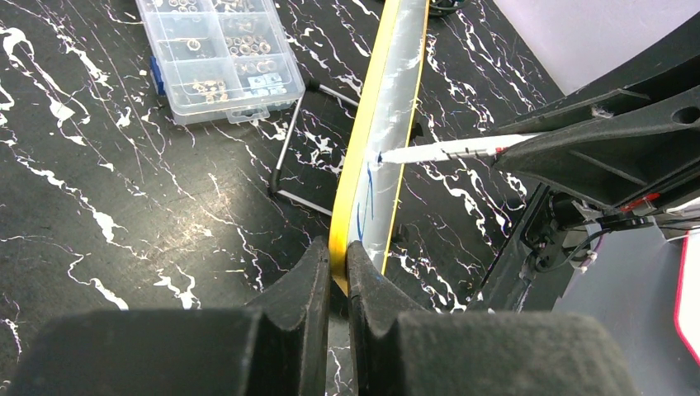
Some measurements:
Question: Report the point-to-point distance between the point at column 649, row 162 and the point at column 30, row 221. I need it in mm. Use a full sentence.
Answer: The direct distance between the point at column 649, row 162 and the point at column 30, row 221 works out to 424 millimetres.

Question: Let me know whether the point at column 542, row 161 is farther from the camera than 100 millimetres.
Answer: Yes.

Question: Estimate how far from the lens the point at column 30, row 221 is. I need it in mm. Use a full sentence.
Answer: In this image, the depth of the point at column 30, row 221 is roughly 282 millimetres.

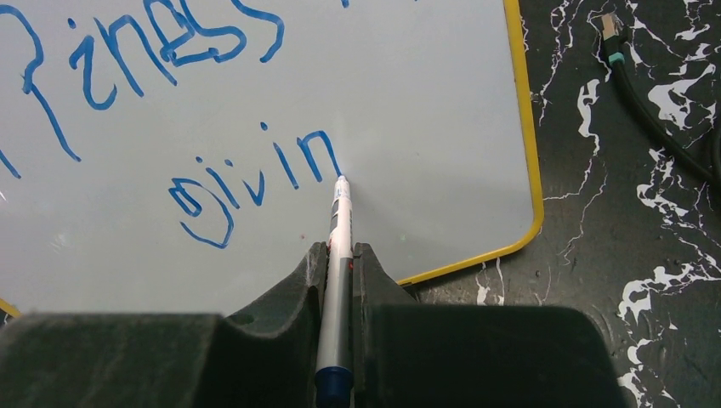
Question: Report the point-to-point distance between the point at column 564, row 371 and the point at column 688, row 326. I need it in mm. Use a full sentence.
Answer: The direct distance between the point at column 564, row 371 and the point at column 688, row 326 works out to 260 millimetres.

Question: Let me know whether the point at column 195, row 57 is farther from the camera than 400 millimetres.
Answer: No.

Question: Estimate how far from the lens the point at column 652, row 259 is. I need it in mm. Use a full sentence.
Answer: In this image, the depth of the point at column 652, row 259 is roughly 231 millimetres.

